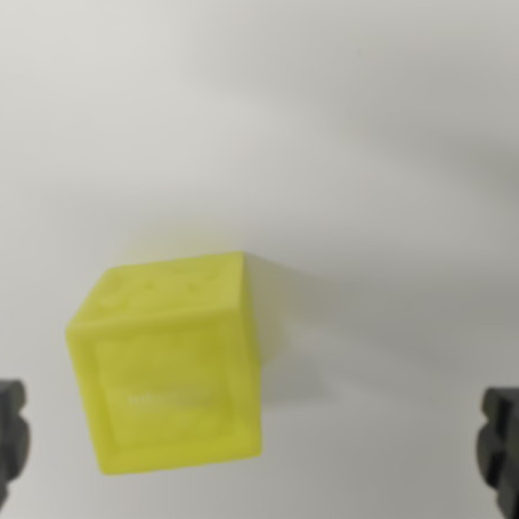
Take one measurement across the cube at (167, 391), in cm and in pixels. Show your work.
Actual size ≈ 7.4 cm
Opposite edges: (151, 263), (178, 467)
Size in pixels = √((178 - 151)² + (467 - 263)²) = 206 px
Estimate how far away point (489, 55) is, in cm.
20.4
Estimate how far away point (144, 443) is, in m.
0.190
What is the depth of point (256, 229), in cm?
22.1
